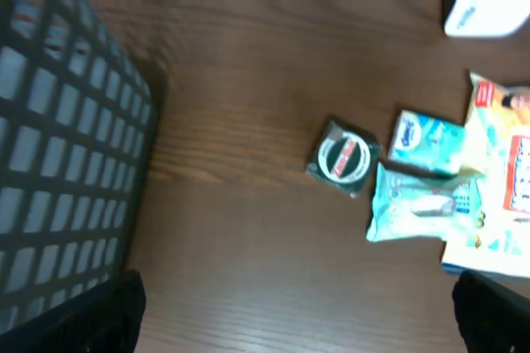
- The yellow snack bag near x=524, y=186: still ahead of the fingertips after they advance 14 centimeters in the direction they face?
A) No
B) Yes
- B) Yes
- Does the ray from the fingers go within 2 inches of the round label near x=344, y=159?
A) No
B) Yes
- A) No
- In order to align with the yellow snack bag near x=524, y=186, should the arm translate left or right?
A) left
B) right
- B) right
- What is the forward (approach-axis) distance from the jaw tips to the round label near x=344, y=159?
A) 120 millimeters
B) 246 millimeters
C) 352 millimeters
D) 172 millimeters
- B) 246 millimeters
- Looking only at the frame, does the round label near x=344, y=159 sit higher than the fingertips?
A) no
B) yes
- B) yes
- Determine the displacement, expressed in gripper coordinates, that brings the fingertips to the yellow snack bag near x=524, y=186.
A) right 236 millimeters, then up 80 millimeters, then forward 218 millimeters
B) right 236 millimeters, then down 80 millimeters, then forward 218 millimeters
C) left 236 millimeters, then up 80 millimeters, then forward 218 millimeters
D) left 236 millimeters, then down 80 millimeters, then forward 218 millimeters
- B) right 236 millimeters, then down 80 millimeters, then forward 218 millimeters
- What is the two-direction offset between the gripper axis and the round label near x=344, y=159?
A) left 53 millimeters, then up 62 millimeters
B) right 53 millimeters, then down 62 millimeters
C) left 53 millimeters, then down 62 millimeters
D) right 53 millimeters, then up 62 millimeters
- B) right 53 millimeters, then down 62 millimeters
